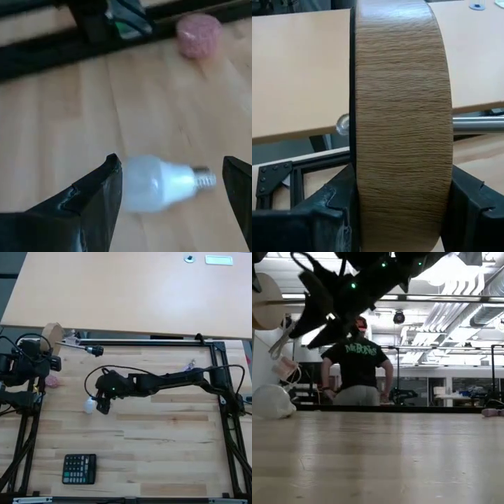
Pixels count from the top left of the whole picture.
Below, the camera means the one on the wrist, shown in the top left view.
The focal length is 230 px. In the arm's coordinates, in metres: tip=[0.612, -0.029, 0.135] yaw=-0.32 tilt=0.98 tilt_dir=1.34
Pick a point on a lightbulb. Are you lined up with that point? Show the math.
Lightbulb: at (160, 182)
Going straight down, the gripper lands at: (181, 227)
Error right in the picture ≈ -0.016 m
Error up in the picture ≈ 0.027 m
Picture right, in the arm's axes = (cos(yaw), sin(yaw)) = (cos(-0.32), sin(-0.32)) = (0.949, -0.315)
Picture up, in the arm's axes = (-sin(yaw), cos(yaw)) = (0.315, 0.949)
Move = error right × picture right + error up × picture up = -0.016 × (0.949, -0.315) + 0.027 × (0.315, 0.949) = (-0.007, 0.031) m
Target = tip + move = (0.612, -0.029) + (-0.007, 0.031) = (0.605, 0.002) m
Distance to move = √((-0.007)² + 0.031²) = 0.032 m
Lined up (within 0.02 m)? 0.032 ≥ 0.02, so no
